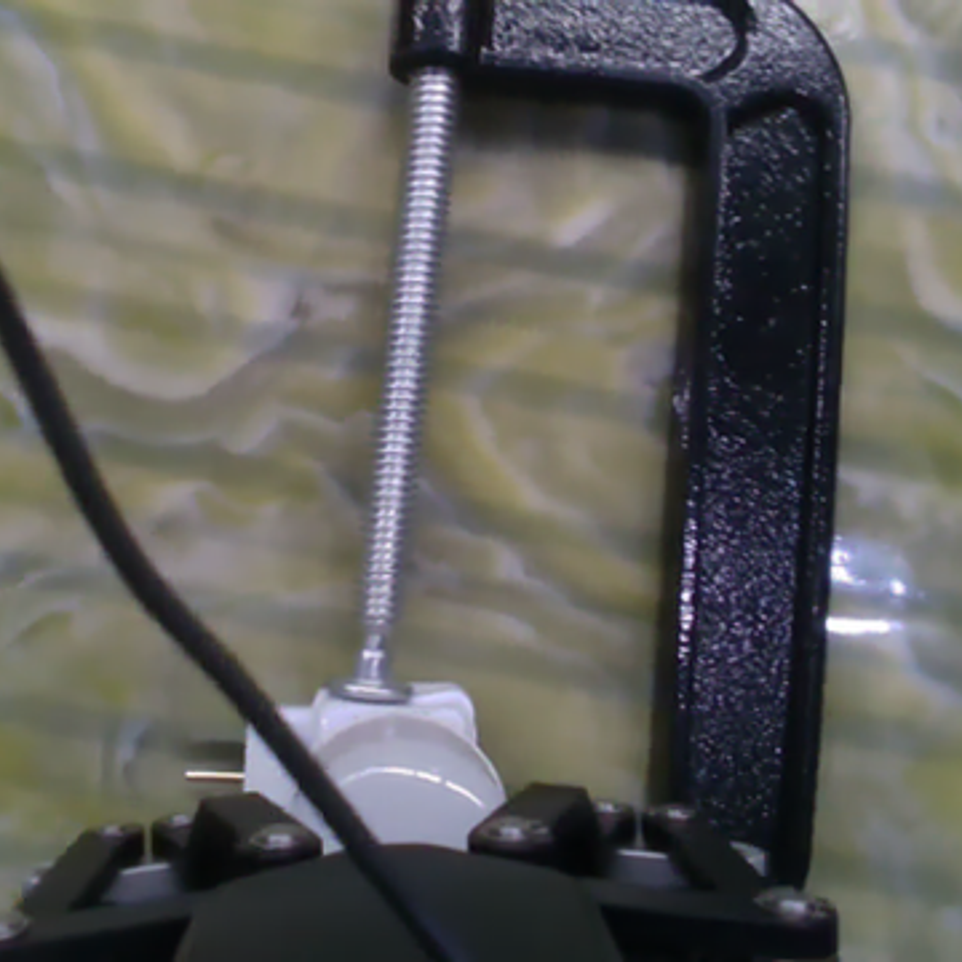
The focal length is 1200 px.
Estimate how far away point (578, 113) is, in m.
0.357
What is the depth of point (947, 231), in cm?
35.6
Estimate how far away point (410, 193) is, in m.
0.336
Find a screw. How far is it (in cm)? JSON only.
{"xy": [436, 97], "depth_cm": 33.5}
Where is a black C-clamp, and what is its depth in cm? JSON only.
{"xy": [725, 62], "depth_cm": 34.4}
